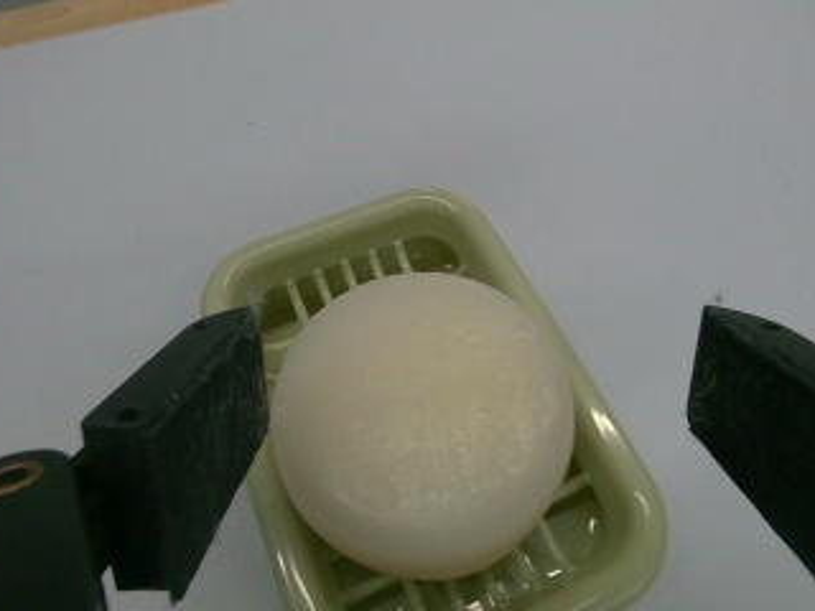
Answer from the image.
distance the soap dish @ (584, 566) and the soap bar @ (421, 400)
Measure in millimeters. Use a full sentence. The segment joining the soap dish @ (584, 566) and the soap bar @ (421, 400) has a length of 54 mm.
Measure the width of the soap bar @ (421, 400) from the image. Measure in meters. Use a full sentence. The physical width of the soap bar @ (421, 400) comes out to 0.064 m.
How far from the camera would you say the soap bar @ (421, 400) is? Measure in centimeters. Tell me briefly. The soap bar @ (421, 400) sits 11.5 cm from the camera.
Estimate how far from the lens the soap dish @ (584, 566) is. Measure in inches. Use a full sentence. The range from the camera to the soap dish @ (584, 566) is 4.8 in.
